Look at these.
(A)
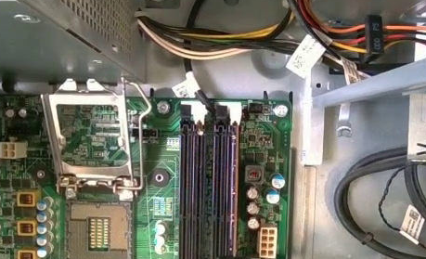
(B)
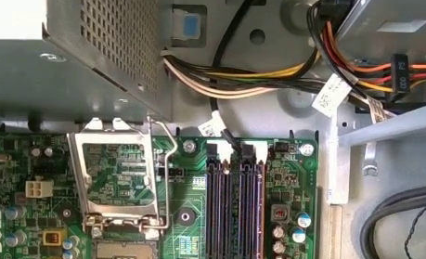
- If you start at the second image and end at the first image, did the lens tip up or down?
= down
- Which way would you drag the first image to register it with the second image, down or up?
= down
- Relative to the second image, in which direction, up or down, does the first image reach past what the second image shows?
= down
